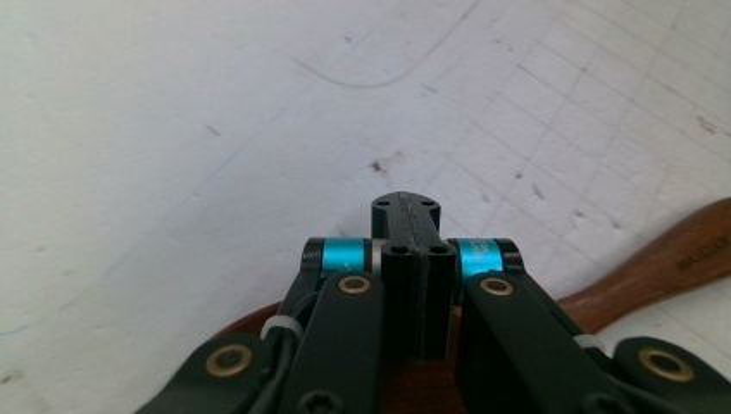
When point <256, 26> and the spoon at <664, 266> are compared by camera distance, the farther is point <256, 26>.
In camera coordinates, point <285, 171> has a depth of 12.5 centimeters.
The camera is separated from point <230, 61> by 13.9 centimeters.
